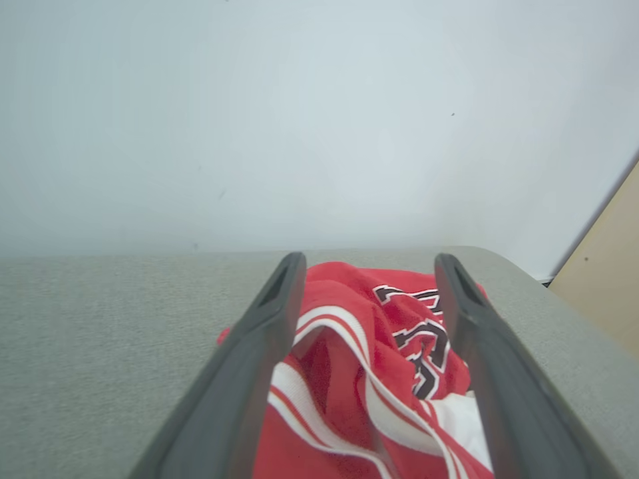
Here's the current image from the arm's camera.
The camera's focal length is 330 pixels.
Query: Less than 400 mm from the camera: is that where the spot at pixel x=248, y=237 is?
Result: Nope
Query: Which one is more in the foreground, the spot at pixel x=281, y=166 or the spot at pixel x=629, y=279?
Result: spot at pixel x=281, y=166
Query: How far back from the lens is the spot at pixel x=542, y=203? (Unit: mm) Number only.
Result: 886
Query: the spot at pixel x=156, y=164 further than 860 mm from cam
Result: Nope
